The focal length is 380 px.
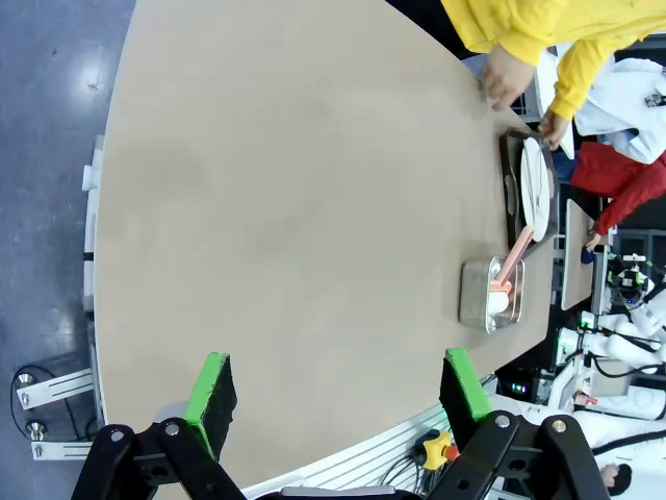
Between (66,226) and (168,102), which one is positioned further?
(66,226)

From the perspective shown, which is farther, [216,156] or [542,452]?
[216,156]

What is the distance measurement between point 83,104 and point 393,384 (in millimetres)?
1075

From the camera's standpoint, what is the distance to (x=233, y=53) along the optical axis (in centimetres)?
30.0

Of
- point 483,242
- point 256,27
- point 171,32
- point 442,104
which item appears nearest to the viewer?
point 171,32

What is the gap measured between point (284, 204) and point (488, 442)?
0.294 metres

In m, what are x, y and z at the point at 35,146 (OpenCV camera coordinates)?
(-0.814, -0.301, 0.782)

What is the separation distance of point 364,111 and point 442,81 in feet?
0.720

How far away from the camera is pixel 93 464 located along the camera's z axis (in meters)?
0.076

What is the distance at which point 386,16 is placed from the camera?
1.474 ft

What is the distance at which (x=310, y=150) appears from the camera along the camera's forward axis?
36.9cm

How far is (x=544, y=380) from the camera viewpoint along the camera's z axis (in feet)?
6.125

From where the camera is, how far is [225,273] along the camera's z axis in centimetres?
31.1

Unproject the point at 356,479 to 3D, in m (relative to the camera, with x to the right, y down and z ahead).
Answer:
(0.050, 0.451, 0.670)

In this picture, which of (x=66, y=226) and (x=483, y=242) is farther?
(x=66, y=226)

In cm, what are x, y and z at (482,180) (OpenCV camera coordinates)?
(27.8, -13.8, 65.0)

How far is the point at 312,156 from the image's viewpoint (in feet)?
1.220

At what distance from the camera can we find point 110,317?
9.60 inches

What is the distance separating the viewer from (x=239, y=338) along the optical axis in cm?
32.1

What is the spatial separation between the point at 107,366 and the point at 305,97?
30.5cm

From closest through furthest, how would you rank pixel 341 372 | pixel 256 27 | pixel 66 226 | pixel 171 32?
pixel 171 32 → pixel 256 27 → pixel 341 372 → pixel 66 226

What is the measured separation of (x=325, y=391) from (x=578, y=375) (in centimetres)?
268.1

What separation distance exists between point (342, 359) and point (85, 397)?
36.24 inches
